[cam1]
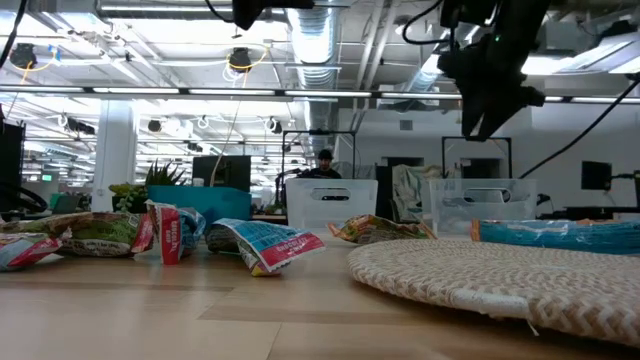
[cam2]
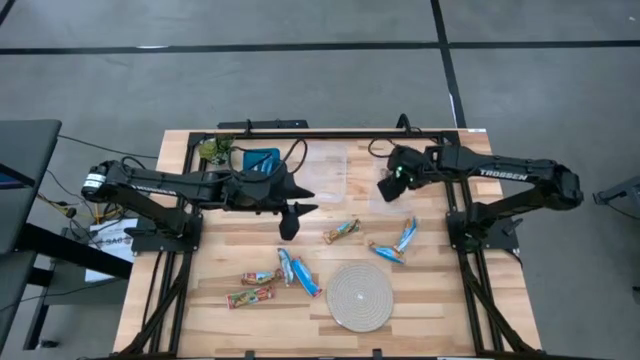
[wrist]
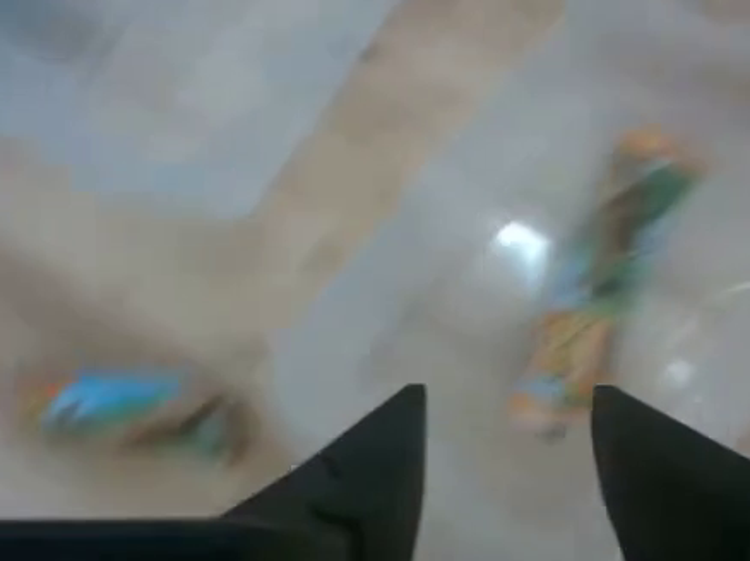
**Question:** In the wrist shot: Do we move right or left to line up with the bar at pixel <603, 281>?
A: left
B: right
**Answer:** B

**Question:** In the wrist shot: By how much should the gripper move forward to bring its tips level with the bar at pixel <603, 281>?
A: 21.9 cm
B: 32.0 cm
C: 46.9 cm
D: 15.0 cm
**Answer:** D

